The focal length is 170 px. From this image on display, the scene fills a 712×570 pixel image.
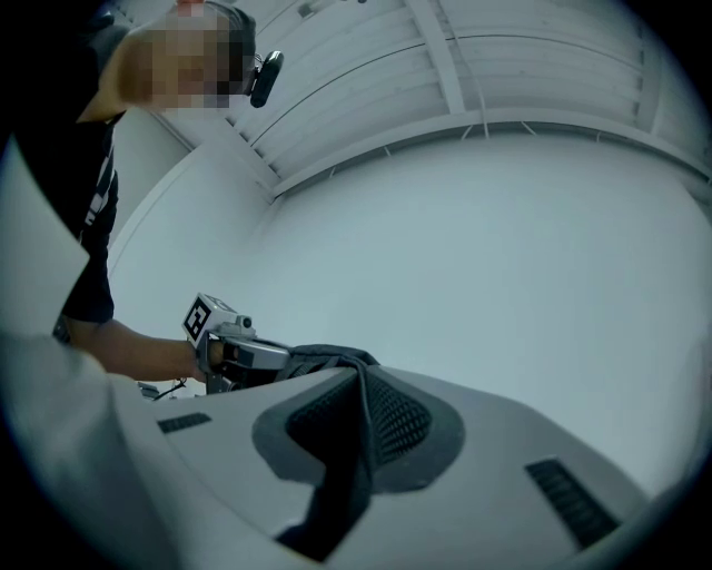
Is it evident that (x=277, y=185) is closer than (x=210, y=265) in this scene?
No

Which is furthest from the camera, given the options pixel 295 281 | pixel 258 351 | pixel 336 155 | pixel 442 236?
pixel 336 155

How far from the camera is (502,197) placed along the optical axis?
549 millimetres

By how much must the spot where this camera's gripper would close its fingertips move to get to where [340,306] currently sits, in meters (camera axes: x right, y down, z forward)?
(-0.071, 0.029, 0.560)

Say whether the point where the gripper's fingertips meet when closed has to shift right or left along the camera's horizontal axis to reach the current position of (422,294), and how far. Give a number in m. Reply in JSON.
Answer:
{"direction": "right", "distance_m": 0.211}

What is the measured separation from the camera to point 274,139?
1249mm

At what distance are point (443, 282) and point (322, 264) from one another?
584mm

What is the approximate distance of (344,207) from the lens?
1.030m

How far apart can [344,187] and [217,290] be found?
1420 millimetres

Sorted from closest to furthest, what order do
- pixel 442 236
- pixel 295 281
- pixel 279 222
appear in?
pixel 442 236
pixel 295 281
pixel 279 222

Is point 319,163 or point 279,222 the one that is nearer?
point 319,163

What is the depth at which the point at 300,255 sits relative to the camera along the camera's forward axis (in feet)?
3.263

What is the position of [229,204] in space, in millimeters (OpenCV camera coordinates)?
(-1278, -800, 1310)

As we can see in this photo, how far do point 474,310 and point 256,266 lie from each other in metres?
1.448

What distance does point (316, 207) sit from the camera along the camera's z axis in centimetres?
121.7

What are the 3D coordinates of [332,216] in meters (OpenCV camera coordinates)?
(-0.186, -0.455, 1.048)

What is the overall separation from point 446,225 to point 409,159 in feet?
2.383

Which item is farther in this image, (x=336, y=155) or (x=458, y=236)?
(x=336, y=155)

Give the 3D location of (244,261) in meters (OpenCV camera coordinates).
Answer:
(-1.117, -0.241, 1.425)

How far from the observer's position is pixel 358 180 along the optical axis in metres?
1.129

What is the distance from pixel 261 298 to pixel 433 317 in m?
0.977

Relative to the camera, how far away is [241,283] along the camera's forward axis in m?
1.238

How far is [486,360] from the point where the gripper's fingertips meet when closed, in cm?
44.6

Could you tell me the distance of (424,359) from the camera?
0.441m

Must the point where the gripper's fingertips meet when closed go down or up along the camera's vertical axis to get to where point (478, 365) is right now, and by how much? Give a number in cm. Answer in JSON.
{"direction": "down", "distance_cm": 15.6}

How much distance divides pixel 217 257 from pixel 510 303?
1.968 metres

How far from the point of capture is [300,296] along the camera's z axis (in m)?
0.810
